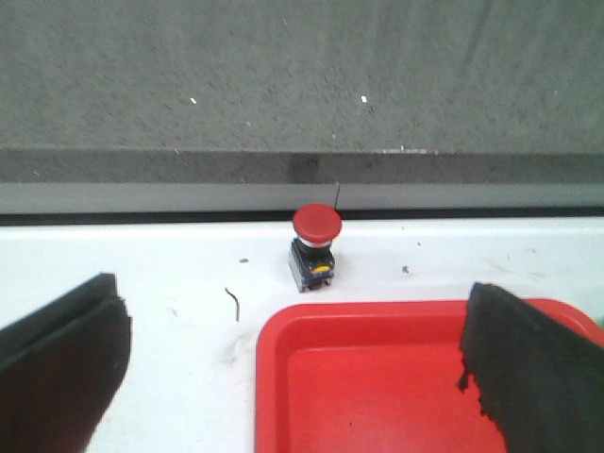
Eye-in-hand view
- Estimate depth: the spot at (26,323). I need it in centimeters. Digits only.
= 7.2
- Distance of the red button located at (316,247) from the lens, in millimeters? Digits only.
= 359
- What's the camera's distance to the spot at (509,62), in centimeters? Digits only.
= 51.6
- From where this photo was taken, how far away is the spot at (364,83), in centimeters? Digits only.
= 46.5
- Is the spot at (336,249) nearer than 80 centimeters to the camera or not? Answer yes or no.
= yes
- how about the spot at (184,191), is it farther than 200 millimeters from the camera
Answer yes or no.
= yes
